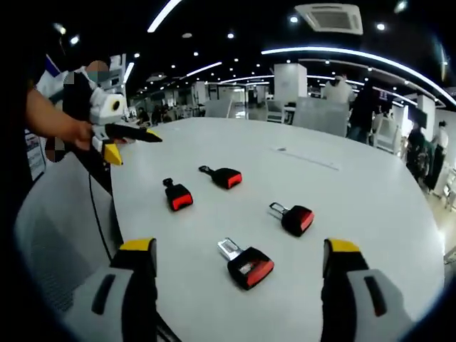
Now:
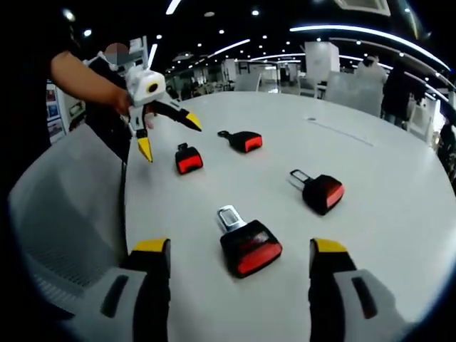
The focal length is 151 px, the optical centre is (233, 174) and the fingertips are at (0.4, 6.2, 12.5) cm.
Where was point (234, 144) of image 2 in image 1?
[216, 180]
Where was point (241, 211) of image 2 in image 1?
[236, 241]
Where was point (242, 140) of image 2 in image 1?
[224, 176]
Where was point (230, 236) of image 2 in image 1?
[235, 260]
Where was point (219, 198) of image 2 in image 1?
[213, 231]
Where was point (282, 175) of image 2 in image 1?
[263, 208]
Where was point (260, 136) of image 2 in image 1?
[240, 173]
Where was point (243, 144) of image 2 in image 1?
[226, 181]
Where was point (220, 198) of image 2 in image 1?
[214, 231]
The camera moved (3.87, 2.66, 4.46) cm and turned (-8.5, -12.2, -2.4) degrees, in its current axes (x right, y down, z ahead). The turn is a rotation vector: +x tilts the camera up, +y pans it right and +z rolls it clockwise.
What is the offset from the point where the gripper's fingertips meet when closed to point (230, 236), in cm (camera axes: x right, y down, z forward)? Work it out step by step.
In image 1: (235, 260)
Lens distortion: large, but it has little effect on this depth
Corrected for the turn = (235, 260) rotated by (8.5, 12.2, 2.4) degrees = (263, 235)
Disparity in x = 263 - 230 = 33 px
Pixels from centre = 263 - 233 = 30 px
Depth = (focal length · move right - pixels from centre · move ahead) / disparity = (151 · 3.87 - 30 · 4.46) / 33 = (584.37 - 133.8) / 33 = 450.57 / 33 = 13.7 cm
Right of the camera ≈ -0.3 cm
Down from the camera ≈ 5.9 cm
Offset = (right, down, depth) - fingertips = (-0.3, 5.9, 13.7) - (0.4, 6.2, 12.5) = (-0.7, -0.3, 1.2) cm
Between the fingers? maybe
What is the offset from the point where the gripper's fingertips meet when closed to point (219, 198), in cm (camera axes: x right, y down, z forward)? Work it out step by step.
In image 1: (213, 231)
Lens distortion: small
Corrected for the turn = (213, 231) rotated by (8.5, 12.2, 2.4) degrees = (244, 206)
Disparity in x = 244 - 219 = 25 px
Pixels from centre = 244 - 233 = 11 px
Depth = (focal length · move right - pixels from centre · move ahead) / disparity = (151 · 3.87 - 11 · 4.46) / 25 = (584.37 - 49.06) / 25 = 535.31 / 25 = 21.4 cm
Right of the camera = (x - centre x) · depth / focal length = (219 - 233) · 21.4 / 151 = -2.0 cm
Down from the camera = (y - centre y) · depth / focal length = (198 - 174) · 21.4 / 151 = 3.4 cm
Offset = (right, down, depth) - fingertips = (-2.0, 3.4, 21.4) - (0.4, 6.2, 12.5) = (-2.4, -2.8, 8.9) cm
Between the fingers? no
